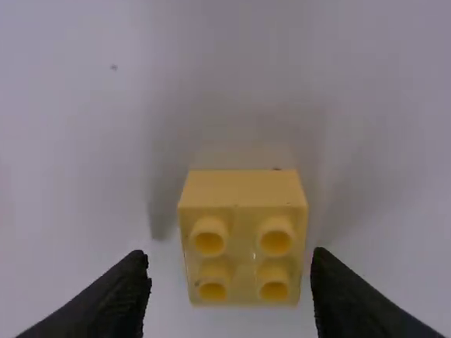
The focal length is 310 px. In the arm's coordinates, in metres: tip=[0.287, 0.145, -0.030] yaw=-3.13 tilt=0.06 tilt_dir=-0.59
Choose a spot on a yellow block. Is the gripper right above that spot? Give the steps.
Yellow block: at (242, 238)
Spot straight below the gripper: (229, 266)
Gap right in the picture ≈ 0.004 m
Gap up in the picture ≈ 0.021 m
Picture right, in the arm's axes = (cos(yaw), sin(yaw)) = (cos(-3.13), sin(-3.13)) = (-1.000, -0.012)
Picture up, in the arm's axes = (-sin(yaw), cos(yaw)) = (0.012, -1.000)
Move = gap right * picture right + gap up * picture up = 0.004 * (-1.000, -0.012) + 0.021 * (0.012, -1.000) = (-0.004, -0.021) m
Target = tip + move = (0.287, 0.145) + (-0.004, -0.021) = (0.283, 0.124) m
Distance to move = sqrt((-0.004)^2 + (-0.021)^2) = 0.021 m
Lined up (within 0.02 m)? 0.021 >= 0.02, so no
